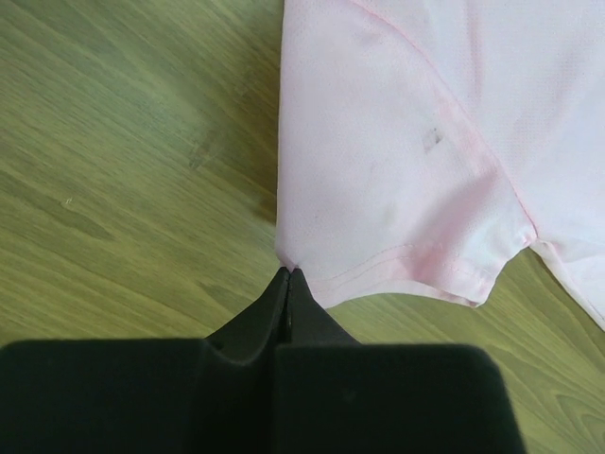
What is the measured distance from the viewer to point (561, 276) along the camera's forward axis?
0.759ft

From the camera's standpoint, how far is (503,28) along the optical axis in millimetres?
161

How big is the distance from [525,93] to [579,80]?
27 mm

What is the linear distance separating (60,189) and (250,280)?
0.332ft

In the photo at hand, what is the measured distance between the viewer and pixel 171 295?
0.202m

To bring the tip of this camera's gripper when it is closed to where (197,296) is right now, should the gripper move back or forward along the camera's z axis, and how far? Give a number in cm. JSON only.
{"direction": "forward", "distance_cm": 5.6}

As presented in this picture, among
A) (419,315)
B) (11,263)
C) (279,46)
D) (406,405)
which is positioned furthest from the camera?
(419,315)

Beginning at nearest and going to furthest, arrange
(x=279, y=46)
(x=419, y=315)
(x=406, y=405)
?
(x=406, y=405) → (x=279, y=46) → (x=419, y=315)

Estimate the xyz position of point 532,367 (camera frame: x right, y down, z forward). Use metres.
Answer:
(0.170, 0.101, 0.273)

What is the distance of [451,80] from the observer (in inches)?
6.68

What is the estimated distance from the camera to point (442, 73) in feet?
0.550

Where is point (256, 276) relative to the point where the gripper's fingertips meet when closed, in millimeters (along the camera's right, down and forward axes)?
(-20, 6, 55)

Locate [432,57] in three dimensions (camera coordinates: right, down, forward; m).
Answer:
(0.057, -0.078, 0.163)

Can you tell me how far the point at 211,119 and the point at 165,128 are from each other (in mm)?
20

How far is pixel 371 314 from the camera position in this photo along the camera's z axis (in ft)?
0.747

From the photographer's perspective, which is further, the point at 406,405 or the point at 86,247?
the point at 86,247

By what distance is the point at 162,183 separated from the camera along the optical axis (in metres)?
0.173

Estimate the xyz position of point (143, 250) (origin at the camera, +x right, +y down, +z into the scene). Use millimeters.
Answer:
(-82, 9, 187)

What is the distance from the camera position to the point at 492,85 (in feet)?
0.567

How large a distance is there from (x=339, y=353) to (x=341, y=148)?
0.153m

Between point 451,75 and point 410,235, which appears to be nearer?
point 451,75

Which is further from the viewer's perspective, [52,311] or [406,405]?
[52,311]

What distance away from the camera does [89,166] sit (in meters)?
0.165

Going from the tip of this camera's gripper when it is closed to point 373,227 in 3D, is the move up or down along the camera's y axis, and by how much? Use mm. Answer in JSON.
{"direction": "up", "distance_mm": 21}

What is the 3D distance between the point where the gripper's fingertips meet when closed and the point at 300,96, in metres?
0.080

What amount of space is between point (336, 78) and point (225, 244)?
9.7cm

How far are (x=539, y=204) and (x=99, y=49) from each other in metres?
0.228
